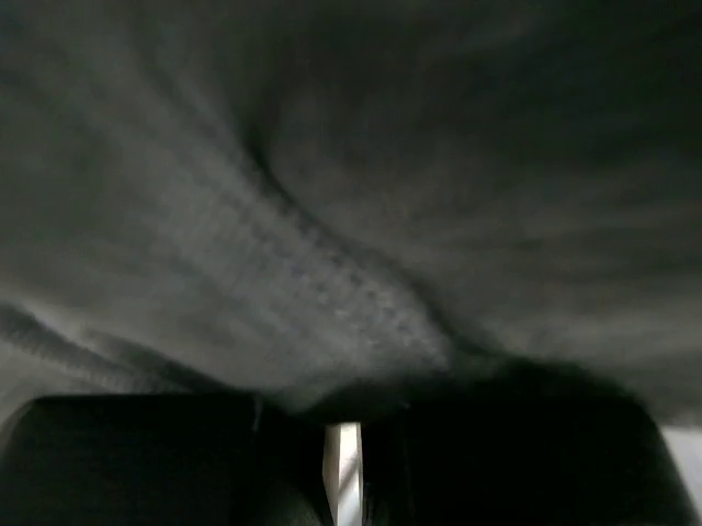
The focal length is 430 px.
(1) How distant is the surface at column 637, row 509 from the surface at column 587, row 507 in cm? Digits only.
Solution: 0.4
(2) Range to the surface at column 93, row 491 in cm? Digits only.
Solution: 3.0
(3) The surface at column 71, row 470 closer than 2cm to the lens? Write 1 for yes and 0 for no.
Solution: 0
